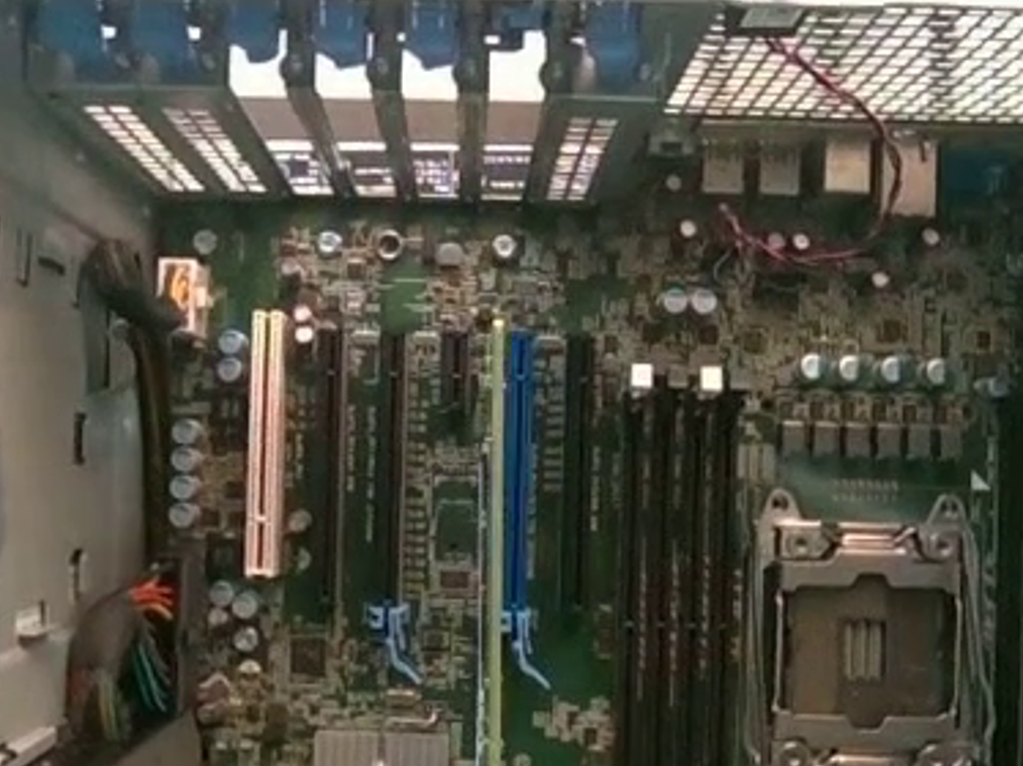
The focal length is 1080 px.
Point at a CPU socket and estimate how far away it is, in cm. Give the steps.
Position in the image: (862, 608)
Edge pixels: (753, 644), (974, 652)
Size in the image = sqrt((974 - 753)^2 + (652 - 644)^2) = 221 px
Real size ≈ 7.3 cm
Distance = focal length * real size / size in the image = 1080 * 7.3 / 221 = 35.7 cm
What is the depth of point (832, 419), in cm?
35.6
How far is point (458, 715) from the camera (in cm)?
35.7
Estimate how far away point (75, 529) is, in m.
0.299
